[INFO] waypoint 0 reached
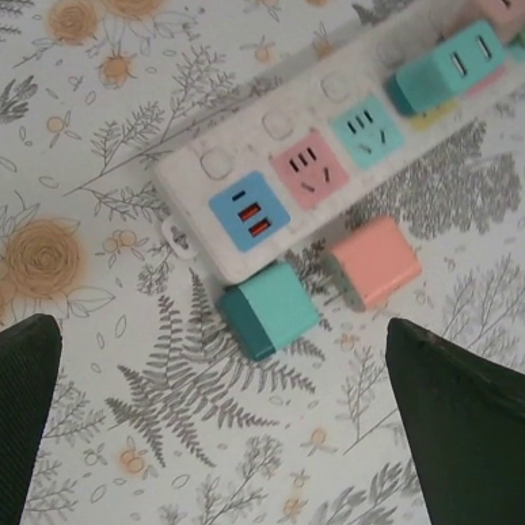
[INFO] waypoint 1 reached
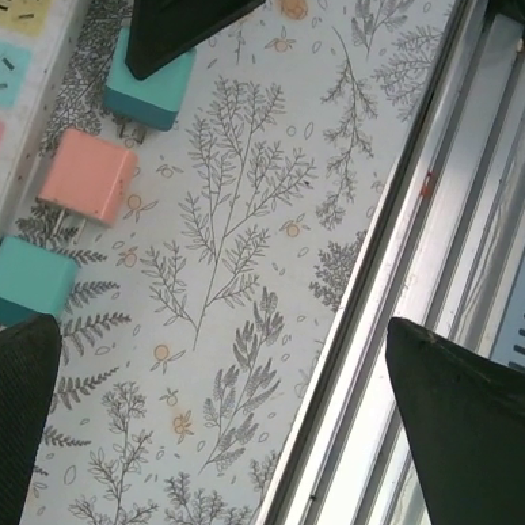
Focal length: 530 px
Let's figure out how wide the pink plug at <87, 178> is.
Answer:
I'd say 4.2 cm.
